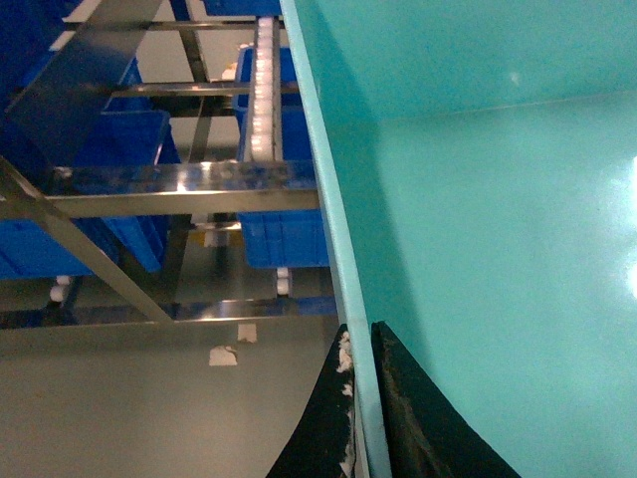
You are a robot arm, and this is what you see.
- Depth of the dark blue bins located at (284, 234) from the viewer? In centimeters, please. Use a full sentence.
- The dark blue bins located at (284, 234) is at a depth of 73.2 centimeters.
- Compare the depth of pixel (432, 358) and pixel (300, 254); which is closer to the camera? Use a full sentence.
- Between pixel (432, 358) and pixel (300, 254), the one more in the foreground is pixel (432, 358).
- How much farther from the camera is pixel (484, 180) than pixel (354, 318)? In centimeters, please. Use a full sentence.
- From the camera, pixel (484, 180) is more distant than pixel (354, 318) by 11.5 centimeters.
